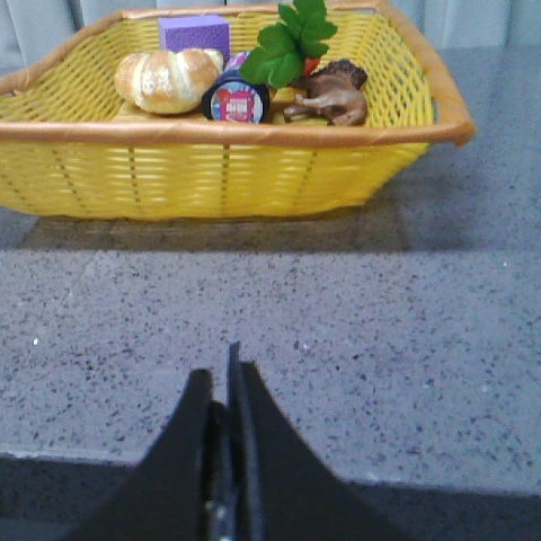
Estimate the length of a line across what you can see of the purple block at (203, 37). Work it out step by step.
Physical span ≈ 6.4 cm
Edges: (160, 37), (230, 37)
Span in pixels = 230 − 160 = 70 px
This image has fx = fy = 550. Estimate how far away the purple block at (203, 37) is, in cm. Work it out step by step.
Distance from the camera = focal length × physical span / span in pixels = 550 × 6.4 / 70 = 50.3 cm
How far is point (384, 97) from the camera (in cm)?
39.0
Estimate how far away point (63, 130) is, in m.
0.26
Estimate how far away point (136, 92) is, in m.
0.47
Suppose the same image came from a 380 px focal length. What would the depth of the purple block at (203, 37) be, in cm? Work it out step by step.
Distance from the camera = focal length × physical span / span in pixels = 380 × 6.4 / 70 = 34.7 cm
